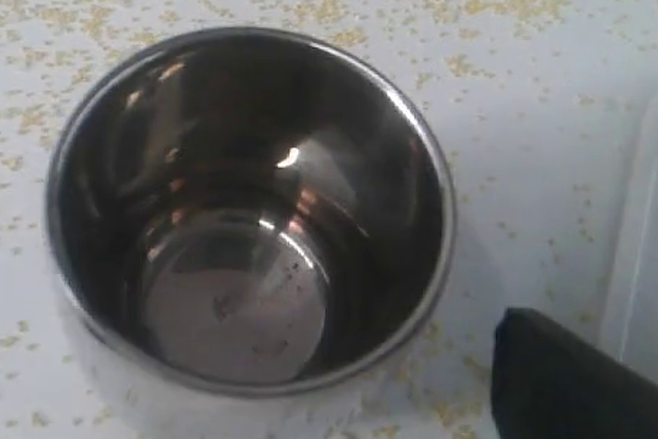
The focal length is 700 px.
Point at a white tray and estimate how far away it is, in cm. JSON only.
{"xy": [648, 306], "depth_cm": 18.2}
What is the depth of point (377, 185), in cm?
14.9
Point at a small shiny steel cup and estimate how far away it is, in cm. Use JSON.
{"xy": [253, 201], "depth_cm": 18.1}
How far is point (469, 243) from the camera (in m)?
0.194
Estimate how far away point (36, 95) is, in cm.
21.3
